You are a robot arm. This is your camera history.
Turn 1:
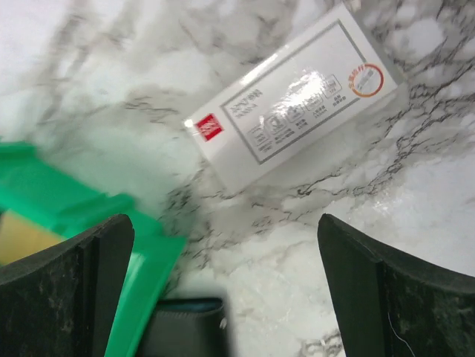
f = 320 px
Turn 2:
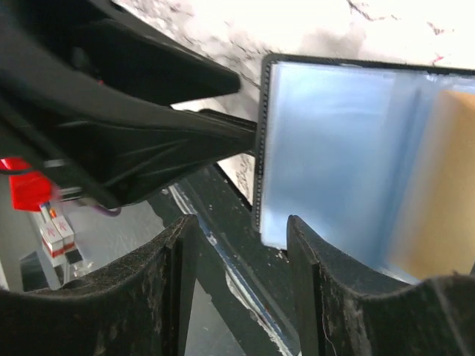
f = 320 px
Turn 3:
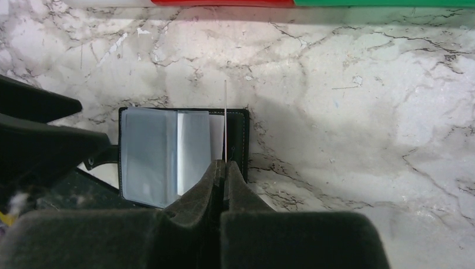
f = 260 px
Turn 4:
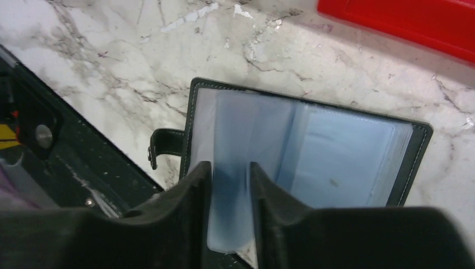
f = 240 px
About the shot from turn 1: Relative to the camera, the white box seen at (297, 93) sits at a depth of 0.182 metres.
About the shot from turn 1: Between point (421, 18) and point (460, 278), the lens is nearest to point (460, 278).
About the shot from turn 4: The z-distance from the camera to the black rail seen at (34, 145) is 0.312 metres.
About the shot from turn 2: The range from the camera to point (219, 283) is 0.302 metres.
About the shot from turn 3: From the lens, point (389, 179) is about 0.173 metres away.
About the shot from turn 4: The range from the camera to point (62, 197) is 0.306 metres.
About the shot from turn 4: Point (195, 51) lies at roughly 0.205 metres from the camera.
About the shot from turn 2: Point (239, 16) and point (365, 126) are 0.122 metres apart.
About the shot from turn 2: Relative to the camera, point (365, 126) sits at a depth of 0.143 metres.
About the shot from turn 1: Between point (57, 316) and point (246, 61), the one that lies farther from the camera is point (246, 61).
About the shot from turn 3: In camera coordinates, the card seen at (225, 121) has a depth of 0.209 metres.
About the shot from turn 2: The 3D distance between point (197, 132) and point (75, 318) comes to 0.112 metres.
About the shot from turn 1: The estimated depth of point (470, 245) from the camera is 0.209 metres.
